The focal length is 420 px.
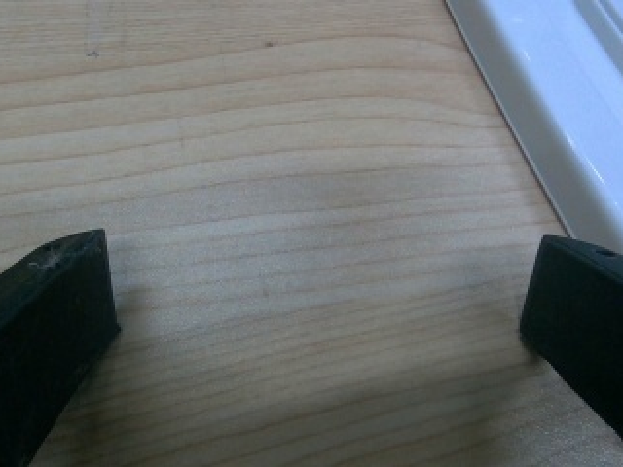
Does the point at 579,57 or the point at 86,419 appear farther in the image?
the point at 579,57

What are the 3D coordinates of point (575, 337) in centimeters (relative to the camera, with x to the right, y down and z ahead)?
(4.6, 1.8, 7.8)

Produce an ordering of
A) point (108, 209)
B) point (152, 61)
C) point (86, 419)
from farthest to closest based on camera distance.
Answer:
point (152, 61) → point (108, 209) → point (86, 419)

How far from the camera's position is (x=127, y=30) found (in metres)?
0.13

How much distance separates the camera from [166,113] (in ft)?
0.39

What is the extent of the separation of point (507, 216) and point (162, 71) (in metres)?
0.11

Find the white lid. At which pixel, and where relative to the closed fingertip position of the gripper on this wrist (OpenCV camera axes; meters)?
(606, 127), offset (0.075, -0.035, 0.000)

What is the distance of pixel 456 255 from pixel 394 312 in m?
0.02

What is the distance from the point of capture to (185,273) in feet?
0.33

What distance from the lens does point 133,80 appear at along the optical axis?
123 millimetres

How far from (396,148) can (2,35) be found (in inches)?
5.08

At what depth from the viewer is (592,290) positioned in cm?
7.4

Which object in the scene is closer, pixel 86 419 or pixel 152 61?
pixel 86 419

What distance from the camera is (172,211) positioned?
0.11 m

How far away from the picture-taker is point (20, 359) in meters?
0.06

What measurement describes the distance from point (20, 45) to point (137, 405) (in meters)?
0.12

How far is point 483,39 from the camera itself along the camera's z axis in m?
0.13

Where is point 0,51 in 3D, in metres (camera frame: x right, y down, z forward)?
(-0.098, -0.057, 0.125)
